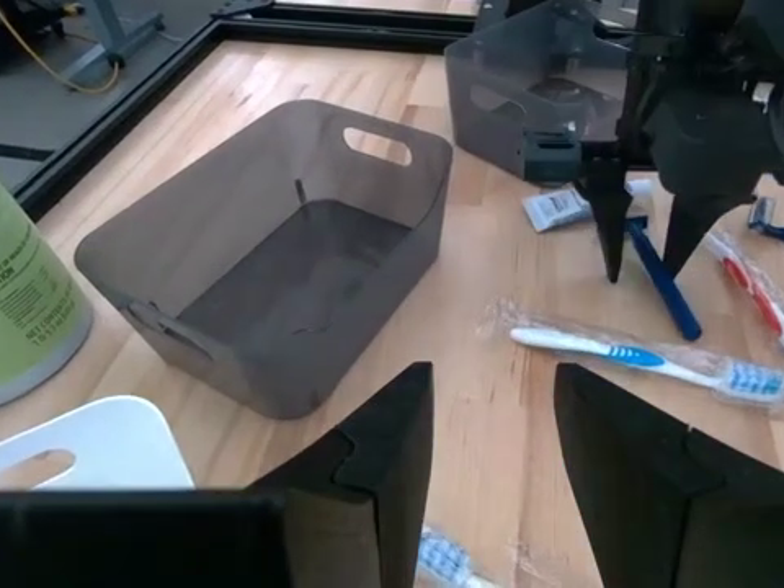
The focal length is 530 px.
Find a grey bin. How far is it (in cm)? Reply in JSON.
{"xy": [257, 267], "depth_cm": 37.5}
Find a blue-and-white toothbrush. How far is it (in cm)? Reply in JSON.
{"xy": [747, 383], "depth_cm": 30.4}
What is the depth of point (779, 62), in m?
0.238
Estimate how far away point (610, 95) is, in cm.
54.8
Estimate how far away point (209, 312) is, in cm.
34.6
